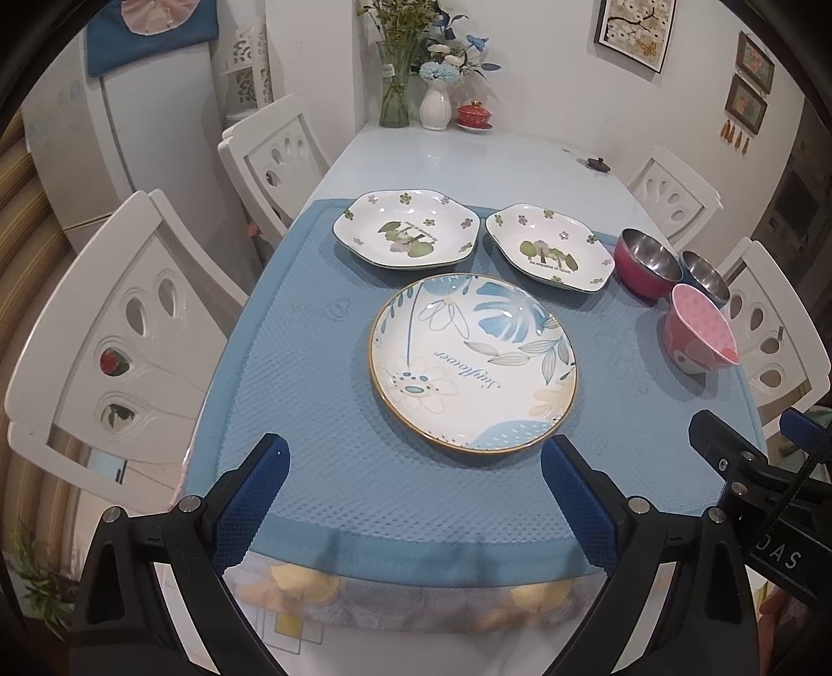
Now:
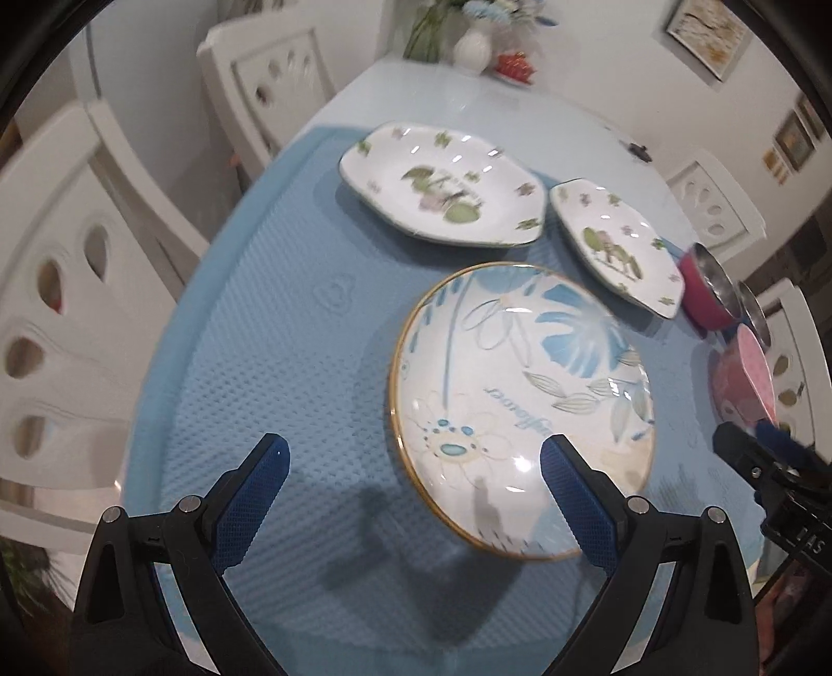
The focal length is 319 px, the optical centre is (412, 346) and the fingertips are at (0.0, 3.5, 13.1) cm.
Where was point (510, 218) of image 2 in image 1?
[456, 245]
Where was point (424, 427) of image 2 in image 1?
[393, 375]
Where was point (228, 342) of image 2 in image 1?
[272, 343]
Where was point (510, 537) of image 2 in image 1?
[456, 440]
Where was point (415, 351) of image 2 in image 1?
[384, 332]
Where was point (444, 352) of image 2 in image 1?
[406, 334]
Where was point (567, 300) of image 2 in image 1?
[496, 292]
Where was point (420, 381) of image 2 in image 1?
[390, 350]
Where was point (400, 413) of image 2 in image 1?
[375, 366]
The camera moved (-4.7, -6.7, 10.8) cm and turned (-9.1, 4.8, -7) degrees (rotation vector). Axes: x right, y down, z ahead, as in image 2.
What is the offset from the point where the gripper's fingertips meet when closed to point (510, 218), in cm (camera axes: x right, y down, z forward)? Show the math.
In image 1: (456, 245)
Lens distortion: too large to triangulate
Depth by eye ≈ 26.5 cm
Right of the camera ≈ 9.0 cm
Down from the camera ≈ -11.7 cm
From the fingertips = (right, down, depth) - fingertips = (9.0, -11.7, 26.5) - (0.0, 3.5, 13.1) = (9.0, -15.2, 13.4) cm
Is that point where the fingertips would close? no
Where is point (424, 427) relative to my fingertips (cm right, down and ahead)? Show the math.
In image 1: (393, 375)
Lens distortion: small
Without the rotation = (393, 375) rotated by (9.1, -4.8, 7) degrees = (366, 320)
Shift in y = 320 - 427 = -107 px
Pixels from centre = 320 - 346 = -26 px
Depth = (focal length × move down - pixels from centre × move ahead) / shift = (319 × (-6.7) - (-26) × 10.8) / (-107) = (-2137.3 - (-280.8)) / (-107) = -1856.5 / (-107) = 17.4 cm
Right of the camera = (x - centre x) × depth / focal length = (424 - 412) × 17.4 / 319 = 0.7 cm
Down from the camera = (y - centre y) × depth / focal length = (427 - 346) × 17.4 / 319 = 4.4 cm
From the fingertips = (right, down, depth) - fingertips = (0.7, 4.4, 17.4) - (0.0, 3.5, 13.1) = (0.7, 0.9, 4.3) cm
Is that point where the fingertips would close? no
